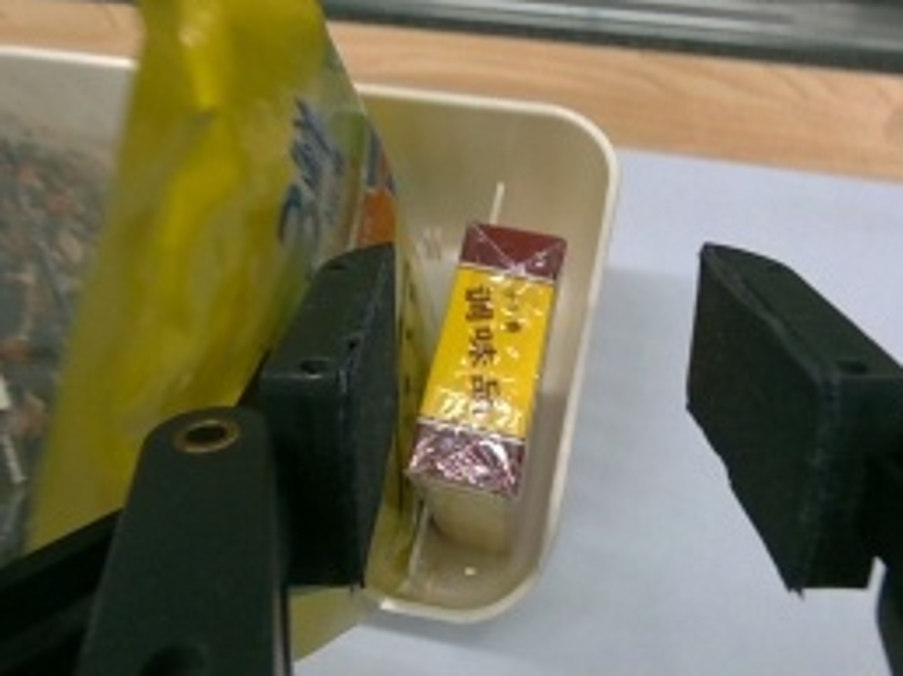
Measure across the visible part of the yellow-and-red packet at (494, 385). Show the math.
Real size ≈ 2.1 cm
Endpoints: (433, 372), (532, 394)
Size in the image = √((532 - 433)² + (394 - 372)²) = 101 px
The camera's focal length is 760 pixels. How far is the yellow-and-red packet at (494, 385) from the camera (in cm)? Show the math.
Distance = focal length × real size / size in the image = 760 × 2.1 / 101 = 15.8 cm
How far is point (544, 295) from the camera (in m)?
0.165
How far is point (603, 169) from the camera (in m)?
0.218
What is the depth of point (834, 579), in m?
0.075
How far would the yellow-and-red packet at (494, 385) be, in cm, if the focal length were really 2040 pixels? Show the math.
Distance = focal length × real size / size in the image = 2040 × 2.1 / 101 = 42.4 cm
